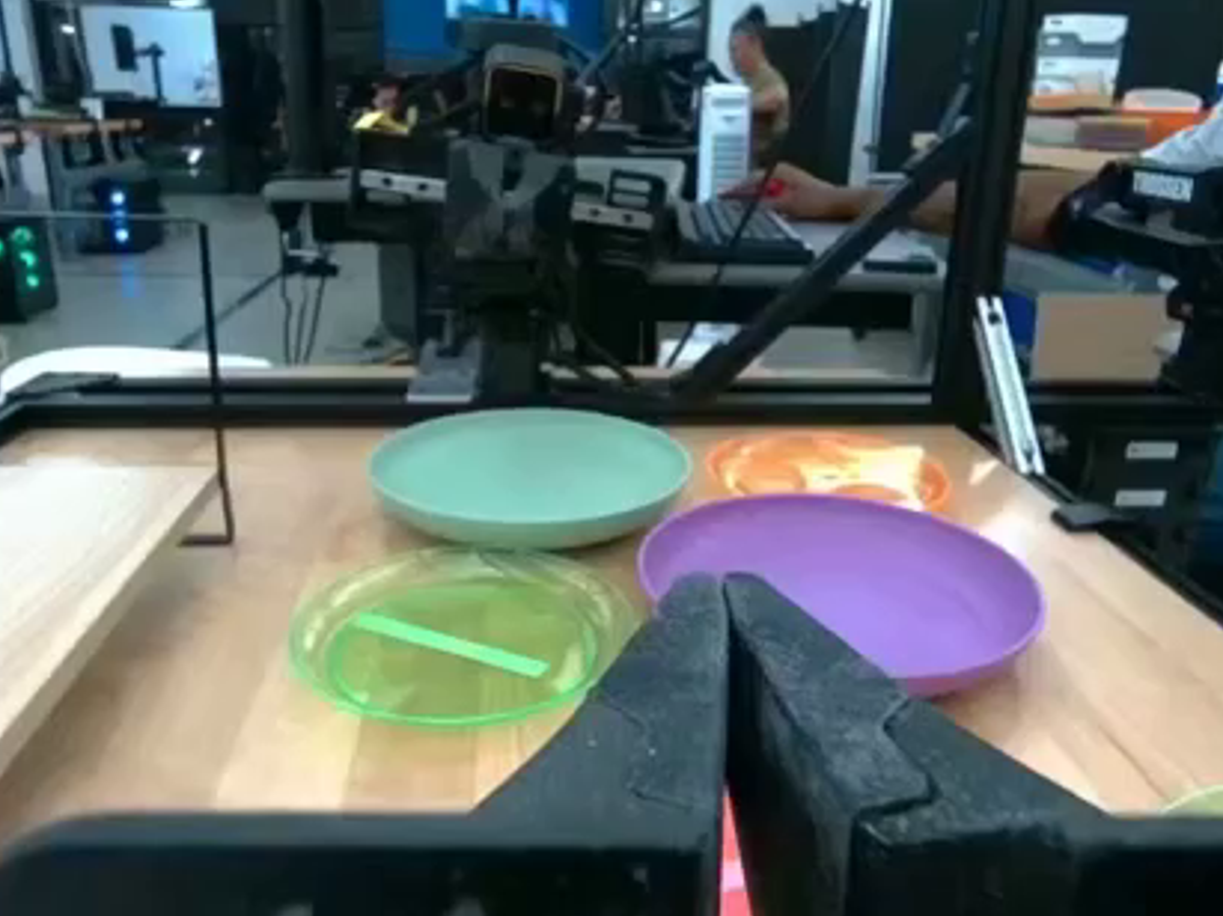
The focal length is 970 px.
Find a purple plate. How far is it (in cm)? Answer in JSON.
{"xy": [929, 599], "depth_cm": 48.9}
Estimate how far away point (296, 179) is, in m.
1.053
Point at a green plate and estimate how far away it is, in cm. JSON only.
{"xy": [540, 477], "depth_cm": 62.7}
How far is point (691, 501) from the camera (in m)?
0.617
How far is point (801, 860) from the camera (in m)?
0.071
